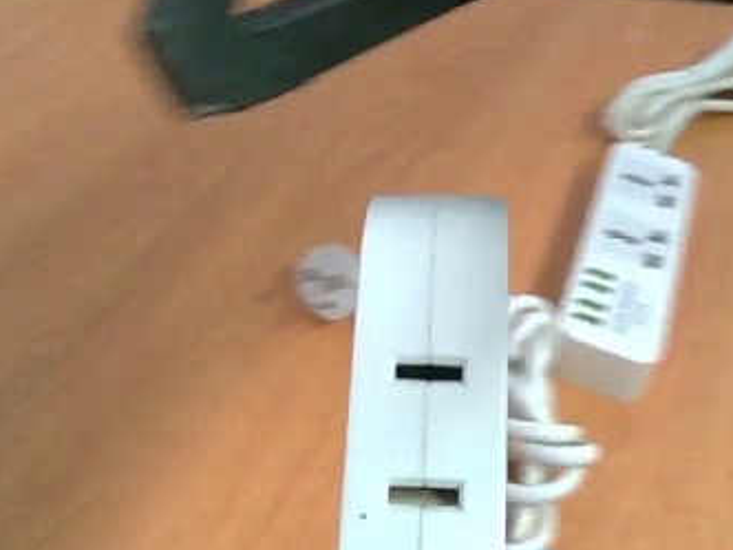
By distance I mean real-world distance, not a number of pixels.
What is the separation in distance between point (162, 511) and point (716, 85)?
431 mm

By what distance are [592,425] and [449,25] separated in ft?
1.081

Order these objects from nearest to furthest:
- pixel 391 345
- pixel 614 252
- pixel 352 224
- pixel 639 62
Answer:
pixel 391 345 < pixel 614 252 < pixel 352 224 < pixel 639 62

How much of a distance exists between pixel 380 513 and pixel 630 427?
33.6 centimetres

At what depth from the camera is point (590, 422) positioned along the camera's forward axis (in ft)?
1.286

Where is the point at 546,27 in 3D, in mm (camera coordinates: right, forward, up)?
(130, 623, 177)

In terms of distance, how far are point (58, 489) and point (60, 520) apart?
14mm

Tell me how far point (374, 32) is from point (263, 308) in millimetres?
289

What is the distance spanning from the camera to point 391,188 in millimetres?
486

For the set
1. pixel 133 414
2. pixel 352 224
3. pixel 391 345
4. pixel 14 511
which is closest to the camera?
pixel 391 345

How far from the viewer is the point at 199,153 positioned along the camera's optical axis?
48.8cm

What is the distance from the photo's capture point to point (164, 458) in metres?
0.356

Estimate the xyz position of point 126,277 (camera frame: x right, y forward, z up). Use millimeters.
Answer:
(-114, 420, -2)

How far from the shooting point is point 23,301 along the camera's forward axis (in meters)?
0.404

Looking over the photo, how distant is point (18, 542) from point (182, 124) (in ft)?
0.844

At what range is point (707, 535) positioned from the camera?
35.8 centimetres

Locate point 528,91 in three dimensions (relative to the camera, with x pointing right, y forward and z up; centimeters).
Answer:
(10.6, 56.6, 11.9)

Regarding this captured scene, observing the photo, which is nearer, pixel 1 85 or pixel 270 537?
pixel 270 537

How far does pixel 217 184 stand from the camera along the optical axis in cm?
47.2

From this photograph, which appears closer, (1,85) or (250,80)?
(250,80)

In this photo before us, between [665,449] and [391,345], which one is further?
[665,449]

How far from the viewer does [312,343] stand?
0.406m

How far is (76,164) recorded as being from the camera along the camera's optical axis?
46.9 cm
